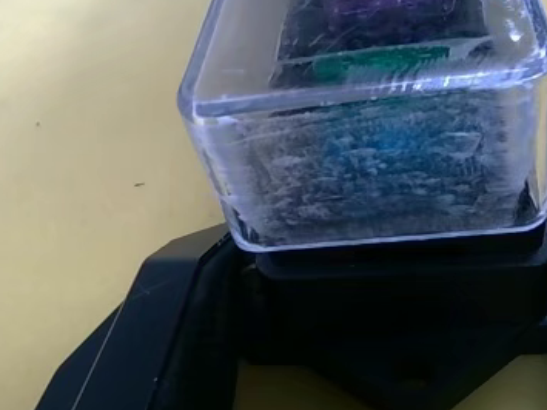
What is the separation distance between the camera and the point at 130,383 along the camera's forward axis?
0.062 meters

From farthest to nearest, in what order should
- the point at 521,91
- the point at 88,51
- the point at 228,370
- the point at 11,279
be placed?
the point at 88,51 → the point at 11,279 → the point at 228,370 → the point at 521,91

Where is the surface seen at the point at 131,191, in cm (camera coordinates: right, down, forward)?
(-2.8, -0.3, 12.6)

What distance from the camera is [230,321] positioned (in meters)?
0.081

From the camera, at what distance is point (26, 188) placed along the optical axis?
0.133m

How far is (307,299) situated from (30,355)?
5.4 centimetres

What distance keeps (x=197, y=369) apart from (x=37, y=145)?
0.304 ft

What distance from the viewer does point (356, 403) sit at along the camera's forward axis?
88mm

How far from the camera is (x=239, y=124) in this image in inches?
2.59

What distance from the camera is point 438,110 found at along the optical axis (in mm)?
61

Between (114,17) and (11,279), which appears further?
(114,17)

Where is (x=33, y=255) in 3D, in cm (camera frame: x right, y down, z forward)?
(-4.5, 0.9, 12.0)

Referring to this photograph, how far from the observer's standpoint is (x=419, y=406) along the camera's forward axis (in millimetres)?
73

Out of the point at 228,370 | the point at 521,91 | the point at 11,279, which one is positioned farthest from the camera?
the point at 11,279

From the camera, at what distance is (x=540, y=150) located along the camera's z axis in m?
0.065

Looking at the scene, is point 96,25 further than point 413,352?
Yes

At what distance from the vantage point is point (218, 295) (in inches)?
3.03

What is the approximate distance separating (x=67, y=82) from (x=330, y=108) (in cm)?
11.6

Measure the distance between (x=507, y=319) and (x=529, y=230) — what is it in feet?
0.041

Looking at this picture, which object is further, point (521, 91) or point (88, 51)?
point (88, 51)

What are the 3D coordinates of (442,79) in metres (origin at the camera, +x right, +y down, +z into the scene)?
(0.017, -0.013, 0.060)

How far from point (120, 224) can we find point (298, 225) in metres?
0.057
